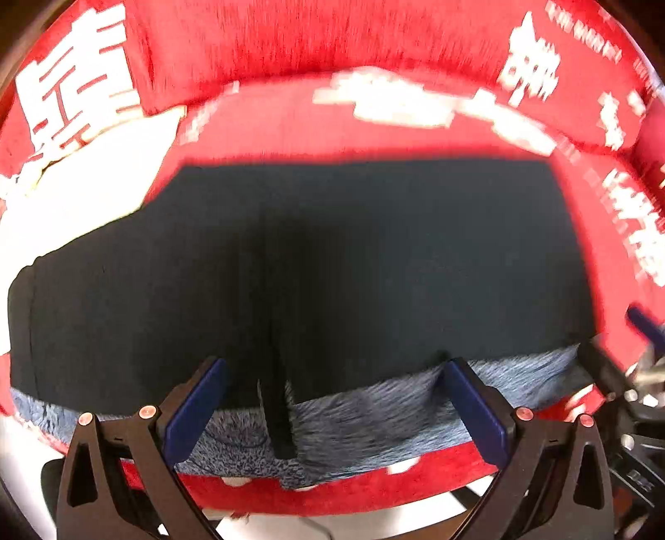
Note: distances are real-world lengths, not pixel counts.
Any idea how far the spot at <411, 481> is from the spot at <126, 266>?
0.239 m.
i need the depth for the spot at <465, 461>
0.116 m.
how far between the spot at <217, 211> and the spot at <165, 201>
0.052 m.
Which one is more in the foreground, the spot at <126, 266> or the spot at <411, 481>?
The spot at <411, 481>.
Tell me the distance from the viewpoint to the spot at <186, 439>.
0.063 m.
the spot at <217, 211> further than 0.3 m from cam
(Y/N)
N.
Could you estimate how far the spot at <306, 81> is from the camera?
0.303 m.
